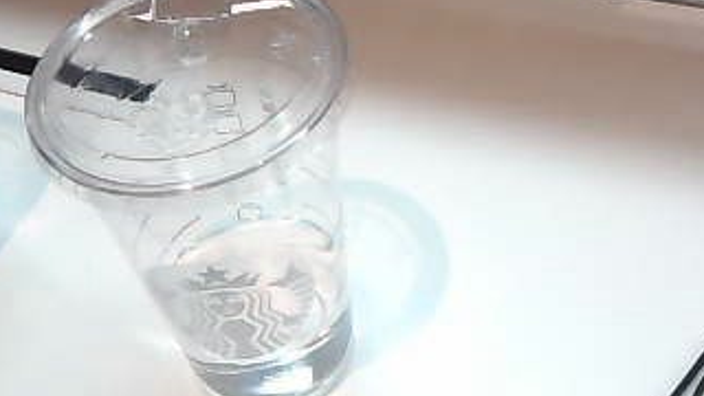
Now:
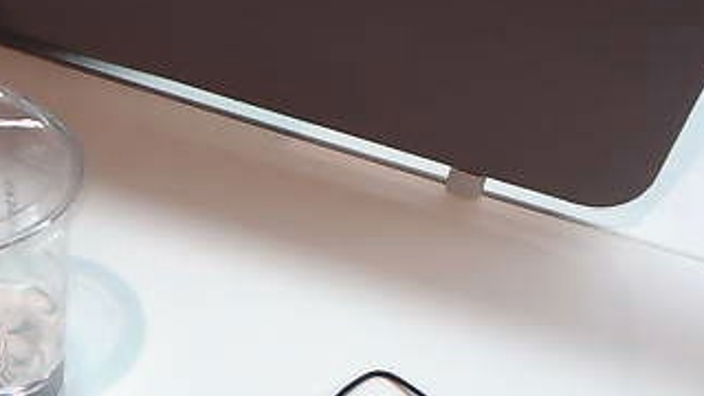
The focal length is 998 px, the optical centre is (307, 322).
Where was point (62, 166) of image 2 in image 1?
[317, 55]
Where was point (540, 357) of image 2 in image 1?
out of view
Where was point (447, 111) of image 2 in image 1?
out of view
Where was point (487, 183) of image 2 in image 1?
out of view
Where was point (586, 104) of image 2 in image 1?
out of view
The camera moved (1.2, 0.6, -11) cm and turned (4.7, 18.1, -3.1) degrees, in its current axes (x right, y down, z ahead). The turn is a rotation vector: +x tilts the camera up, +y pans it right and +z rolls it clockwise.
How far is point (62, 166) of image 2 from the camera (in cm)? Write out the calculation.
In image 1: (317, 55)
Lens distortion: small
Without the rotation = (317, 55) rotated by (-4.7, -18.1, 3.1) degrees = (8, 124)
Shift in x = 8 - 62 = -54 px
Pixels from centre = 8 - 307 = -299 px
Depth = (focal length · move right - pixels from centre · move ahead) / shift = (998 · 1.2 - (-299) · (-11)) / (-54) = (1197.6 - 3289) / (-54) = -2091.4 / (-54) = 38.7 cm
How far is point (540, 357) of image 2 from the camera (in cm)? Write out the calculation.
In image 1: out of view, so can't triangulate
Depth ≈ 55.1 cm
